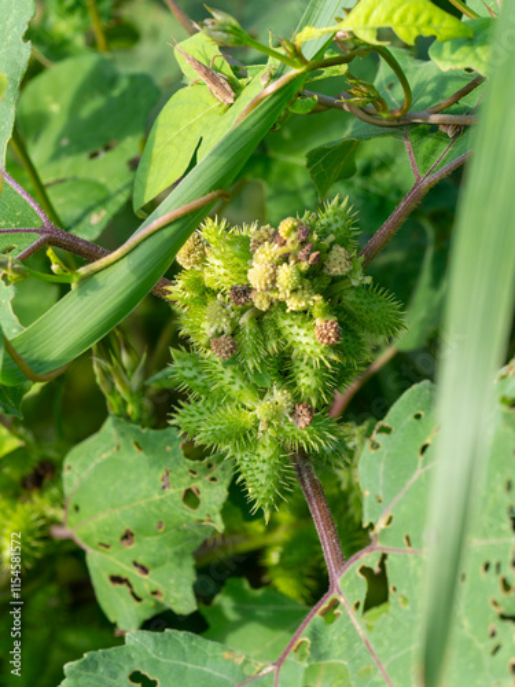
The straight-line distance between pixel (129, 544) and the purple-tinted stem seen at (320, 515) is 2.6 inches.
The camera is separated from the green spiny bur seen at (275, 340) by 9.1 inches.
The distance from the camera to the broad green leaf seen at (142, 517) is 11.1 inches.
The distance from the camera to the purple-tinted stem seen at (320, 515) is 9.8 inches.
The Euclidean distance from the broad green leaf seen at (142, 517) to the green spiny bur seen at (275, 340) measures 3.1 inches.
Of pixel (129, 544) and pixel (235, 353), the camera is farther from pixel (129, 544).
